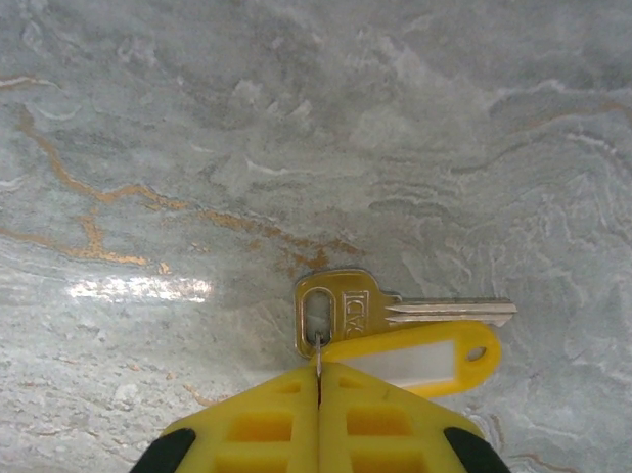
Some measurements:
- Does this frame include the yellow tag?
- Yes
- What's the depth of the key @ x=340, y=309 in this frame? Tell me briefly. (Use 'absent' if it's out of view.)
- Along the camera's viewing axis, the key @ x=340, y=309 is 0.096 meters out.
